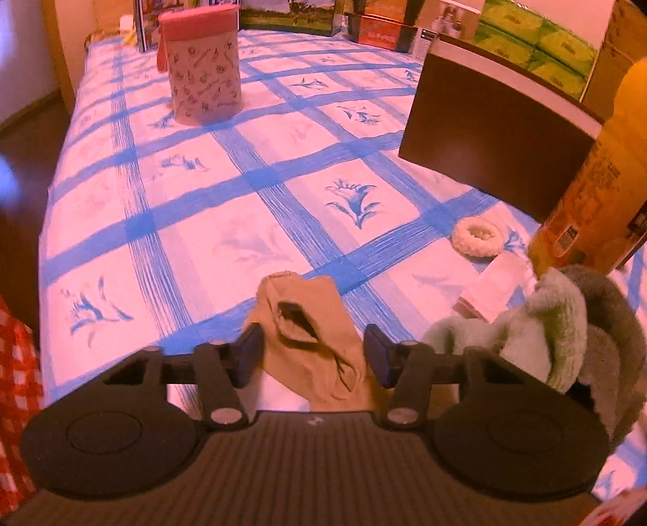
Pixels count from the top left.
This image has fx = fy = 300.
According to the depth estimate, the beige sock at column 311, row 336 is 0.152 meters from the camera.
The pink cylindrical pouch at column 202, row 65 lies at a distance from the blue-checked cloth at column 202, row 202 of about 0.164 meters.
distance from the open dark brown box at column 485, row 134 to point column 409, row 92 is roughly 0.251 meters
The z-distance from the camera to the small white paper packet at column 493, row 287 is 0.198 meters.
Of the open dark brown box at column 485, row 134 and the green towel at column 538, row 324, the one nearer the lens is the green towel.
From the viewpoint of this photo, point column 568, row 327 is 0.099 meters away.
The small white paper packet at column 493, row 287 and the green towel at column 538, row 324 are 0.101 meters apart.
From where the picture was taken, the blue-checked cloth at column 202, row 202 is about 0.232 meters away.
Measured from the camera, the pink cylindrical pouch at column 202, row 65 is 0.258 meters away.
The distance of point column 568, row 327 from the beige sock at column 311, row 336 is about 0.130 meters.
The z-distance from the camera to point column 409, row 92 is 0.431 meters.
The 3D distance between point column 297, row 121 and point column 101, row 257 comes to 0.251 meters.
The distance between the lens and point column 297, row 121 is 0.324 meters.
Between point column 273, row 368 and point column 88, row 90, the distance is 0.640 meters.
